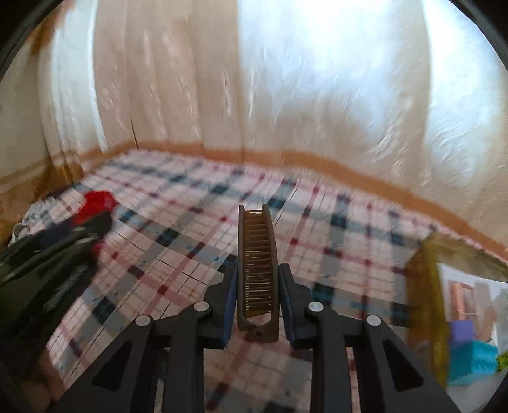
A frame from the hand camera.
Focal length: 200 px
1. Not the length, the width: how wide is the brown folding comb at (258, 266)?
The breadth of the brown folding comb at (258, 266) is about 2.3 cm.
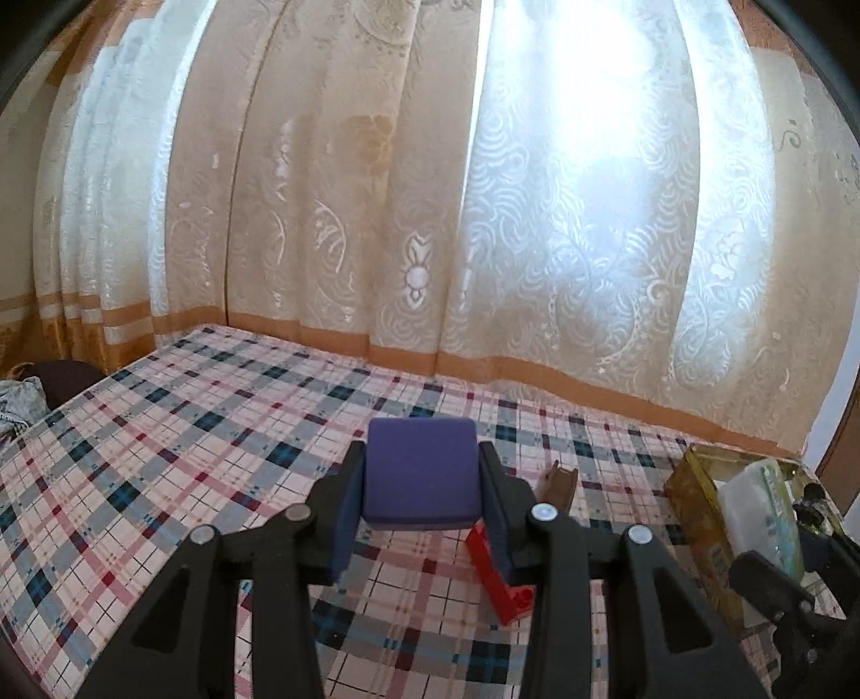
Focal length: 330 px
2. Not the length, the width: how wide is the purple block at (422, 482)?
The breadth of the purple block at (422, 482) is about 3.7 cm.
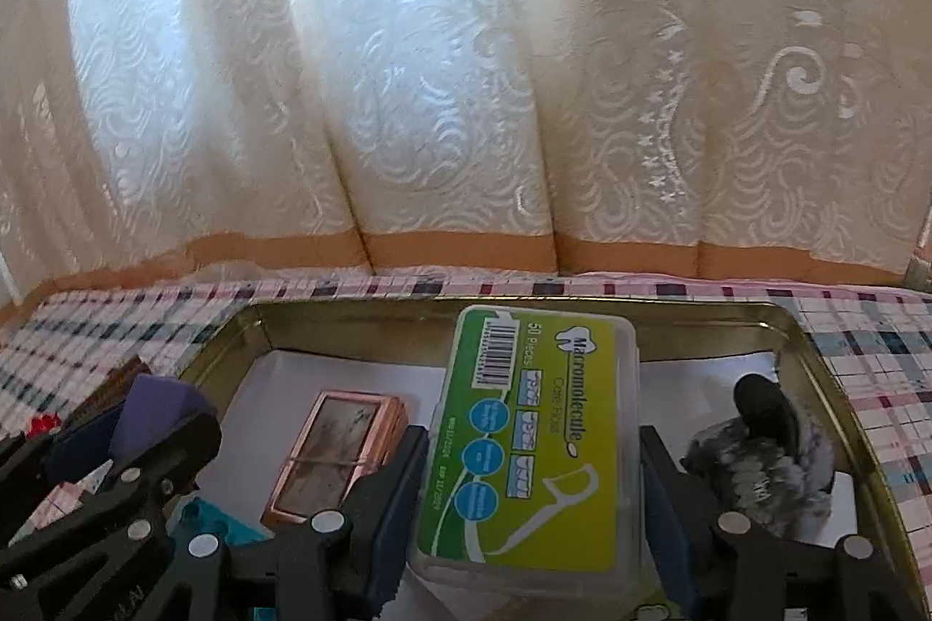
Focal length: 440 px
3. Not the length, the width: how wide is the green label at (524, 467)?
The breadth of the green label at (524, 467) is about 4.2 cm.
